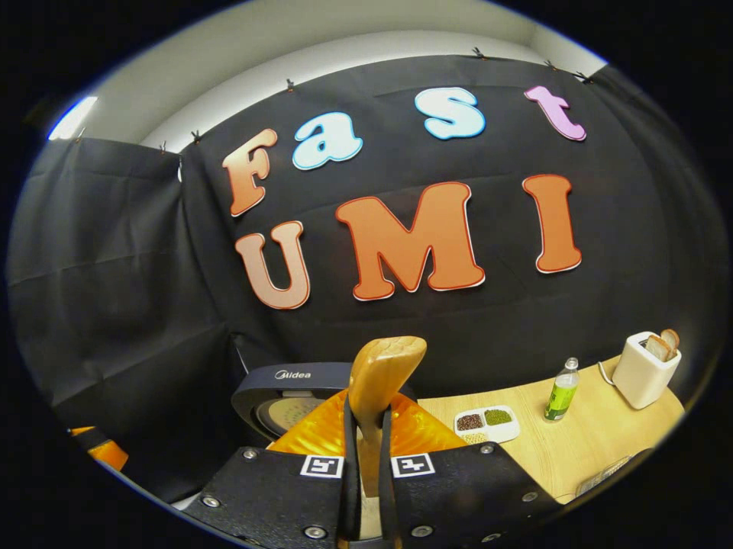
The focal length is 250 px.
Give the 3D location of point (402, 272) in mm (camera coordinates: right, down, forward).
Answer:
(98, -6, 653)

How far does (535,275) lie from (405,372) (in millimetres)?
649

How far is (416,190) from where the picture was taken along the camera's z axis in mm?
607

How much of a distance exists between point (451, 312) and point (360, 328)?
0.28 meters

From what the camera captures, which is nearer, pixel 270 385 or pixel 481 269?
pixel 270 385

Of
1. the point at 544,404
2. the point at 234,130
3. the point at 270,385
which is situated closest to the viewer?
the point at 270,385

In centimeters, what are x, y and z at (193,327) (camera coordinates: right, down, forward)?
(-67.1, 22.9, 74.9)

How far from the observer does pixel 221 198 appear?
78.6cm

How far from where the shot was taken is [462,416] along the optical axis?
52.0 cm

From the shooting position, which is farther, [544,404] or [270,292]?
[270,292]

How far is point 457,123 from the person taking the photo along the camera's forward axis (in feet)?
1.77

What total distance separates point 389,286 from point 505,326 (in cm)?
36.7

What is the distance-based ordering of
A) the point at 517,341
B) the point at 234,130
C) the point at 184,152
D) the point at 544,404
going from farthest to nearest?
the point at 184,152 → the point at 234,130 → the point at 517,341 → the point at 544,404

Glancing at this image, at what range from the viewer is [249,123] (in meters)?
0.70

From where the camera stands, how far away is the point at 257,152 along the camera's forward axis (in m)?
0.71

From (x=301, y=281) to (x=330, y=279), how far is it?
103 mm

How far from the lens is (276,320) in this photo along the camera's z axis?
2.782 ft

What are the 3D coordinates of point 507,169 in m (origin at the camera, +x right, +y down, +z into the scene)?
(0.388, -0.331, 0.531)

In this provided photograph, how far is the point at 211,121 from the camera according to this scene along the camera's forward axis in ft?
2.44

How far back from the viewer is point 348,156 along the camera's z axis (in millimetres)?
642

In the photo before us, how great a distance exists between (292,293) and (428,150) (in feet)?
2.13

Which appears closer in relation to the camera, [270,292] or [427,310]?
[427,310]

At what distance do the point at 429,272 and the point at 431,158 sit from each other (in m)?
0.36
